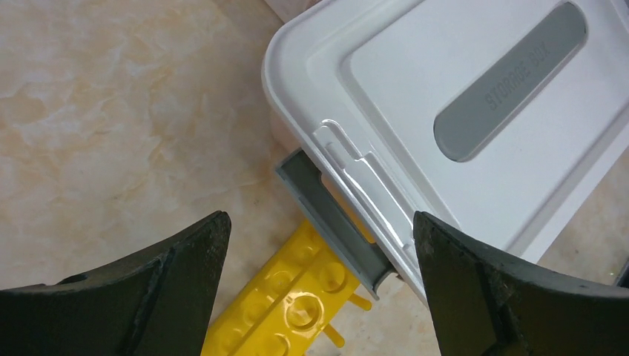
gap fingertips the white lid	3.7 in.
